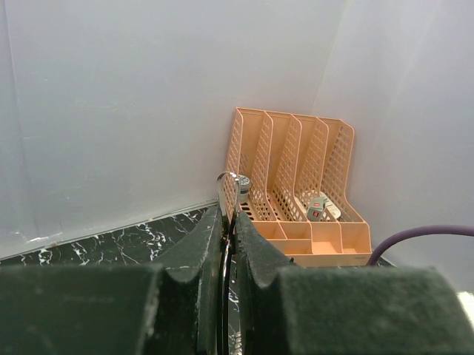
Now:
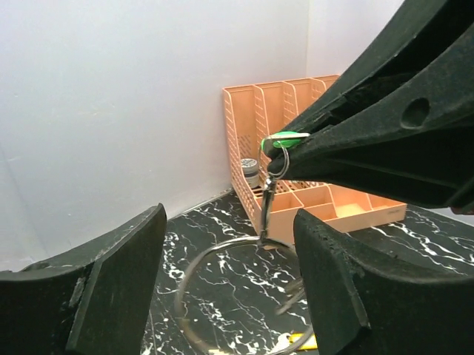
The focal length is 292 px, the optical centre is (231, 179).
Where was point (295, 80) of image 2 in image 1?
[302, 116]
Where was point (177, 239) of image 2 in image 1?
[164, 240]
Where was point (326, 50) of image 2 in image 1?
[336, 95]
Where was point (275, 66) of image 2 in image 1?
[287, 96]
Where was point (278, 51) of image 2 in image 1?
[293, 84]
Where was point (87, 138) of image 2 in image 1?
[101, 131]
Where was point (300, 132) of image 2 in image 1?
moved
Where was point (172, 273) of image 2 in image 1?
hidden
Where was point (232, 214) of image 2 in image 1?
hidden
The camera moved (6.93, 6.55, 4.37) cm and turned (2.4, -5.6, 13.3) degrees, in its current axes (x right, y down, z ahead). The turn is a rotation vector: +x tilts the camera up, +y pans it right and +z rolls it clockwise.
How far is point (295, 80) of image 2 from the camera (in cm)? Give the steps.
Match in image 1: (302, 116)
Lens distortion: small
With the camera's turn undone = (302, 116) rotated by (-2.4, 5.6, -13.3) degrees = (316, 109)
Parallax in y = 109 − 80 = 29 px
Pixels from centre = 109 − 179 = -70 px
Depth = (focal length × move down − pixels from centre × move ahead) / parallax = (292 × 6.55 − (-70) × 4.37) / 29 = (1912.6 − (-305.9)) / 29 = 2218.5 / 29 = 76.5 cm
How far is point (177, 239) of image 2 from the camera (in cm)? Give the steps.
Match in image 1: (164, 240)
Lens distortion: small
With the camera's turn undone = (164, 240) rotated by (-2.4, 5.6, -13.3) degrees = (210, 262)
Parallax in x = 210 − 177 = 33 px
Pixels from centre = 210 − 231 = -21 px
Depth = (focal length × move right − pixels from centre × move ahead) / parallax = (292 × 6.93 − (-21) × 4.37) / 33 = (2023.56 − (-91.77)) / 33 = 2115.33 / 33 = 64.1 cm
